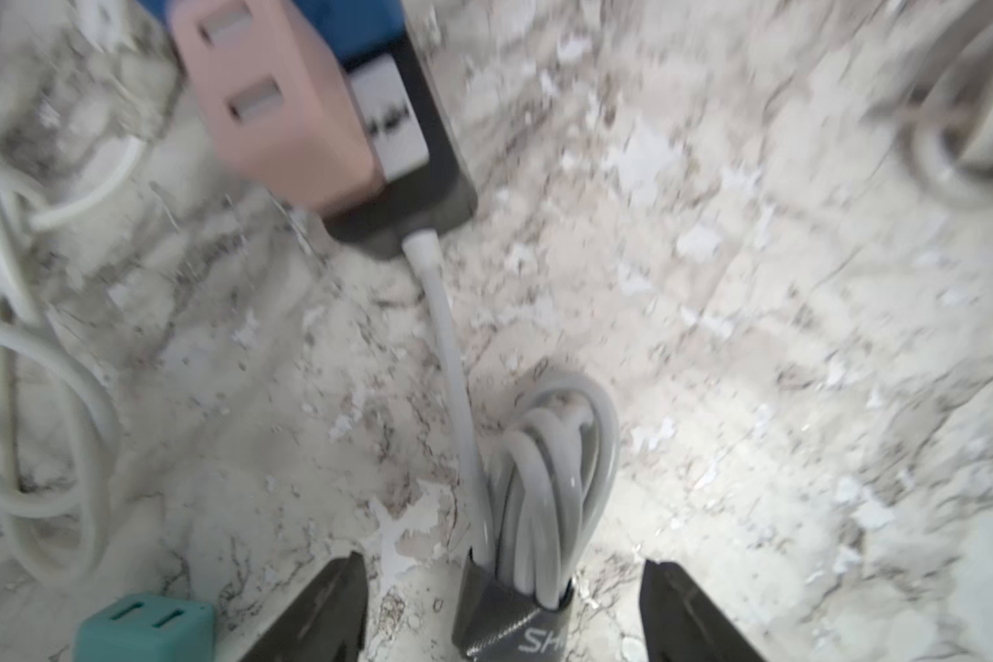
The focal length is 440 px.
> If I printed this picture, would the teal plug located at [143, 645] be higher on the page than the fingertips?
No.
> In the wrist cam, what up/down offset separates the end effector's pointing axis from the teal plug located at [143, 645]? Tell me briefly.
Just 7.8 cm down.
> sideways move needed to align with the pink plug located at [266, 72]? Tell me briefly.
5.2 cm left, more or less.
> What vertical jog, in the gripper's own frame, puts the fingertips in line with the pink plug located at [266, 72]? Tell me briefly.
Offset is 9.1 cm up.
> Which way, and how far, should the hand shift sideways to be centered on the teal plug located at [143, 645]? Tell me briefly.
My estimate is 12.8 cm left.
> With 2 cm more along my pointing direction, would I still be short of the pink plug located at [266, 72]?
yes
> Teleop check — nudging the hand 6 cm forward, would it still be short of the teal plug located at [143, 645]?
no
